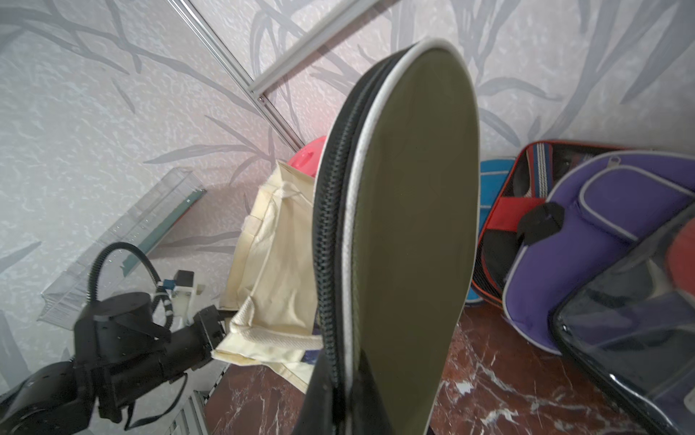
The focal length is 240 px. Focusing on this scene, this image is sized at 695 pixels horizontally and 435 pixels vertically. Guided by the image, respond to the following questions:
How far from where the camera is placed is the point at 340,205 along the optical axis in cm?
7.0

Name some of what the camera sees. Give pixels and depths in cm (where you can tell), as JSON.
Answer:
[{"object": "purple case", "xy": [602, 225], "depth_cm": 30.4}, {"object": "clear-fronted pack", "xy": [620, 324]}]

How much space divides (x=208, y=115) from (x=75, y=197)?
1.101 feet

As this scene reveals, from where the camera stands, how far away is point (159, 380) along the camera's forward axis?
12.26 inches

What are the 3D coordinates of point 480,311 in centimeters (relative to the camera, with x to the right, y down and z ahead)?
(21.8, 13.3, 37.7)

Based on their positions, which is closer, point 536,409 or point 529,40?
point 536,409

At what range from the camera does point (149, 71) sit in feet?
1.902

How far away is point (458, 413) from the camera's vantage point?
322 mm

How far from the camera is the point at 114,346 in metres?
0.276

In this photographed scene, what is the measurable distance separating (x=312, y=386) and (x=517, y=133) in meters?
0.540

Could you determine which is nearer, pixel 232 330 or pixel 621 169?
pixel 232 330

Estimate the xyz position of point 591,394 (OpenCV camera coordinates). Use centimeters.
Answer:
(27.6, 17.9, 26.7)

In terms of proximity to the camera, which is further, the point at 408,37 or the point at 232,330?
the point at 408,37

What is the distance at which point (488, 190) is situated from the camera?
0.444 meters

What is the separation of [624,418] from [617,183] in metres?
0.248

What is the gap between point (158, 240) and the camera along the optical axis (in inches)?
20.56

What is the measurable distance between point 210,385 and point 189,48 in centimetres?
85.0

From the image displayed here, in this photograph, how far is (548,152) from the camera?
0.391 meters
